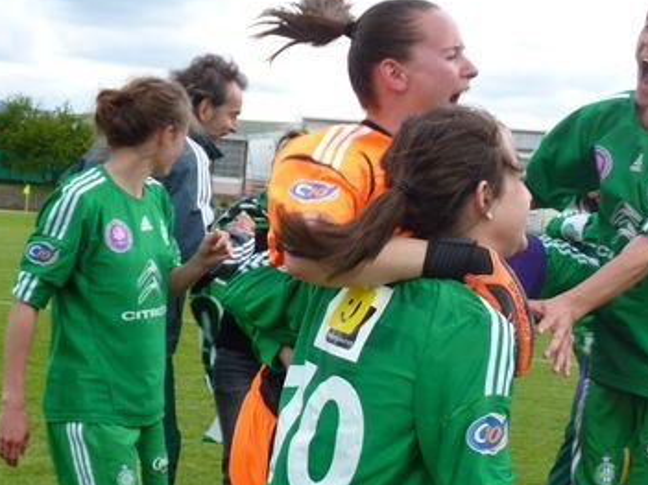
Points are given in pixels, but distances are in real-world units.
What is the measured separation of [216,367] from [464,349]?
9.81ft

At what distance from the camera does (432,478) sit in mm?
2288

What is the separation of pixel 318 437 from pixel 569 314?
1033 mm

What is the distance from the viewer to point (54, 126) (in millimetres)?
69071

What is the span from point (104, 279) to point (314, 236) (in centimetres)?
188

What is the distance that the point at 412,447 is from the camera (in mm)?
2288

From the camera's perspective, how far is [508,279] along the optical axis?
2562 mm

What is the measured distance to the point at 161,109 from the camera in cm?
422

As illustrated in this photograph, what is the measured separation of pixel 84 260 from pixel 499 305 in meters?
2.02

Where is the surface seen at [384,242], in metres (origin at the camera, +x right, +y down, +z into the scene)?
(0.12, 0.00, 2.39)

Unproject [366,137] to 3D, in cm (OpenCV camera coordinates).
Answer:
(11, -27, 308)

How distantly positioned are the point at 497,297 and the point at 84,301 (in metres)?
2.03

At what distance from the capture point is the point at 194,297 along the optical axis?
515 cm

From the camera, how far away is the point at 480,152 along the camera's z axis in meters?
2.46

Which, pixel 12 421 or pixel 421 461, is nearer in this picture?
pixel 421 461

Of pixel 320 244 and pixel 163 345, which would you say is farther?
pixel 163 345

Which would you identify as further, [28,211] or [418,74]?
[28,211]

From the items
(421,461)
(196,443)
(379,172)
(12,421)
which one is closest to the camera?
(421,461)

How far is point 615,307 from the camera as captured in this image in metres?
3.84

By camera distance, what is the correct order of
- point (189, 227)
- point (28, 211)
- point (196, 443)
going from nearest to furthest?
point (189, 227) → point (196, 443) → point (28, 211)

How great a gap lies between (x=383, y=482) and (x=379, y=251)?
454 mm

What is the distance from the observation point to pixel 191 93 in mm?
5571

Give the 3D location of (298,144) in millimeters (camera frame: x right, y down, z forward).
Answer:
(-64, -246, 3037)
